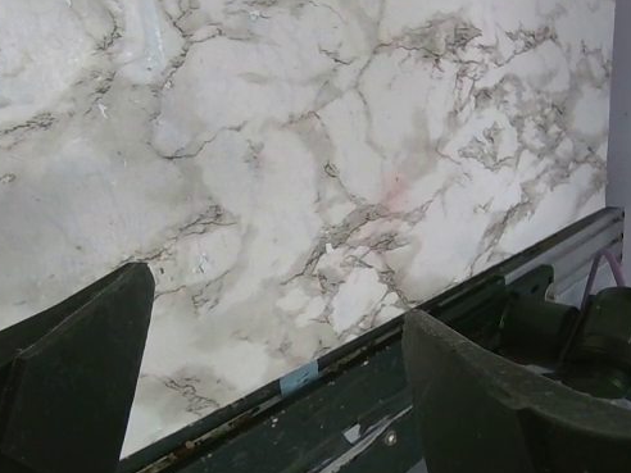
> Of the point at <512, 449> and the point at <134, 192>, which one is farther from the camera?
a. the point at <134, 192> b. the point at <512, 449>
a.
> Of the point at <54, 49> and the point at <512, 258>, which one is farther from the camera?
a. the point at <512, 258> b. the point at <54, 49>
a.
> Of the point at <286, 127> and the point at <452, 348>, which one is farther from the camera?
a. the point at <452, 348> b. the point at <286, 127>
b.
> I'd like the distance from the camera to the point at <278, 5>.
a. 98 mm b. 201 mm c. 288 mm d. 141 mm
c.
